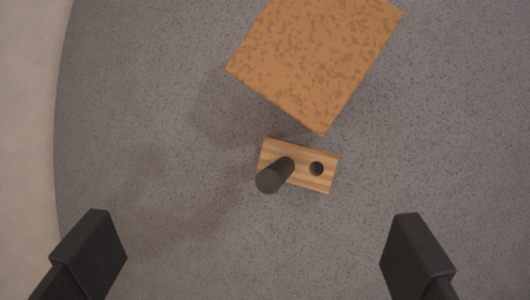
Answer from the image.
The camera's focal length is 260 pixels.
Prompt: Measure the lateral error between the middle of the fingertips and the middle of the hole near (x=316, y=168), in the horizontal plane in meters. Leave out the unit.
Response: 0.011

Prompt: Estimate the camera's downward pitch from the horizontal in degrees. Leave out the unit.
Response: 74

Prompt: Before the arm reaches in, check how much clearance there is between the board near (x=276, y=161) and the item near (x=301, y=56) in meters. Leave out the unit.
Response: 0.022

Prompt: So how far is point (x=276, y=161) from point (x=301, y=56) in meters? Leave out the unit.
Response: 0.124

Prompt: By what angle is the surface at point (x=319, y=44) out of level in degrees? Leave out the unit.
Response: 0

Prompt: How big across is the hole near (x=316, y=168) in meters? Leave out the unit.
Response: 0.015

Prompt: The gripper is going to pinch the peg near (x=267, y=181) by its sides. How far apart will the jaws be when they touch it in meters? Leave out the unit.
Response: 0.019

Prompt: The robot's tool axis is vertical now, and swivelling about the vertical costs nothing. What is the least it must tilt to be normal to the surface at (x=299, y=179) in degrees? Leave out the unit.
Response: 0

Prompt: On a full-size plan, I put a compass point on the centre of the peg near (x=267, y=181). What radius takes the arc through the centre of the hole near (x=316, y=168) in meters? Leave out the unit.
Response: 0.030

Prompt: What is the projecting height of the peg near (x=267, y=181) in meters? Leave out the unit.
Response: 0.068

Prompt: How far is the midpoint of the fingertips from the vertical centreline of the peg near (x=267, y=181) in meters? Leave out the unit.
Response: 0.020

